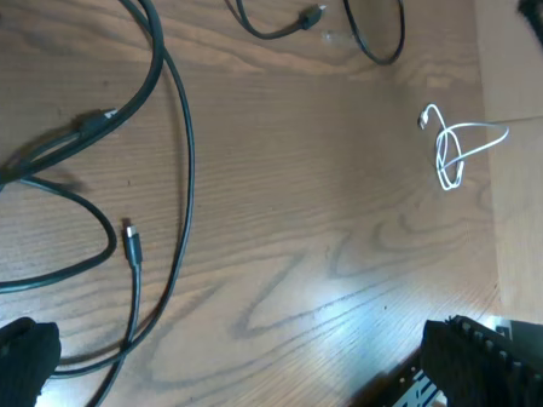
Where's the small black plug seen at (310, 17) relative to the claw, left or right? Right
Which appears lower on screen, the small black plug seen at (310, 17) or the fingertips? The fingertips
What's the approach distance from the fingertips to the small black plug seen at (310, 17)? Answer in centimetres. 37.5 cm
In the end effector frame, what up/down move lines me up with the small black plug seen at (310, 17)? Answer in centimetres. 5.4 cm up
